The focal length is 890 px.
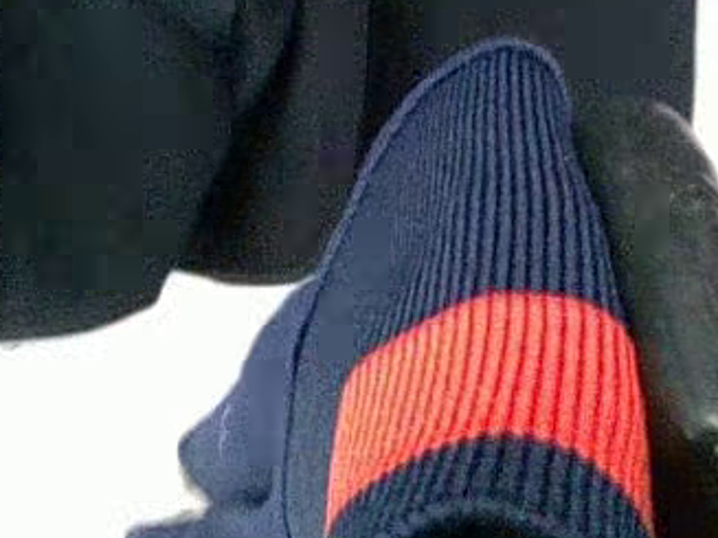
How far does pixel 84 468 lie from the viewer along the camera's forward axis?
31.15 inches

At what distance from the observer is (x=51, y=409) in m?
0.817

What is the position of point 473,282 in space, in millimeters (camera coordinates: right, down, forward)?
(8, 1, 61)

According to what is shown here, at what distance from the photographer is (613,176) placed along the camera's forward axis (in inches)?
2.76

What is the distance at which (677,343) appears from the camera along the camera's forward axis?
59 millimetres

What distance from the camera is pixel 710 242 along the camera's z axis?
6.6 cm

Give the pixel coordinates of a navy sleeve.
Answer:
[479,407]

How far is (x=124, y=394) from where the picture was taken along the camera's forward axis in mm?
814

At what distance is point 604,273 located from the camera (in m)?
0.063

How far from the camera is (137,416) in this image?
2.636 feet
